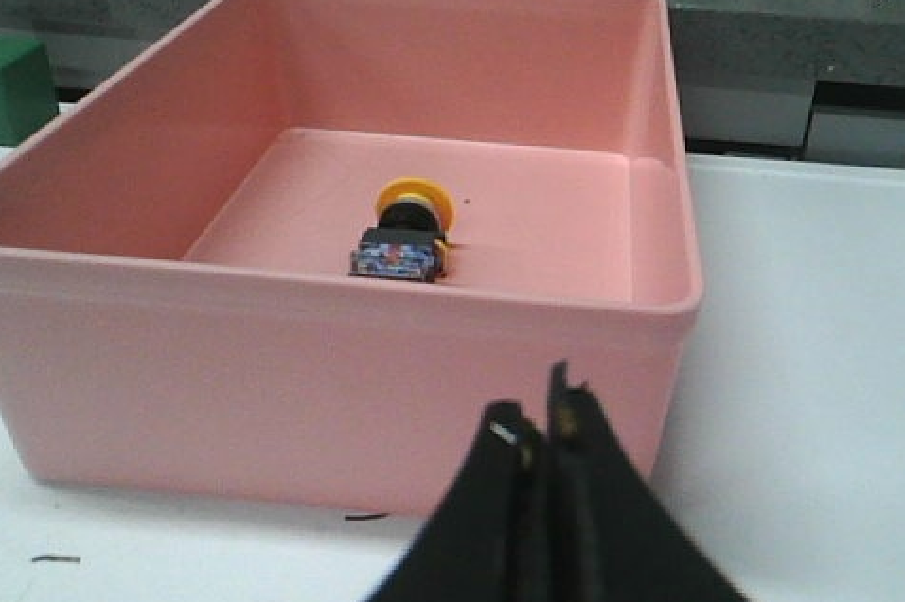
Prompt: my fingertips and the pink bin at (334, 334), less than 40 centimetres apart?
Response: Yep

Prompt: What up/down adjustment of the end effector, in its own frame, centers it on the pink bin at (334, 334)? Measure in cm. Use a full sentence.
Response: In the gripper's frame, the vertical correction needed to align with the pink bin at (334, 334) is 6.4 centimetres down.

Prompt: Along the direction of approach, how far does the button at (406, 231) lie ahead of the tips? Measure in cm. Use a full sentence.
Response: Projected onto the approach axis, the distance from the fingertips to the button at (406, 231) comes to 30.5 centimetres.

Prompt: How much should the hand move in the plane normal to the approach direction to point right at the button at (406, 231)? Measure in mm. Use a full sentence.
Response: To line the gripper up with the button at (406, 231) in its own frame, it should move 61 millimetres to the left and 89 millimetres down.

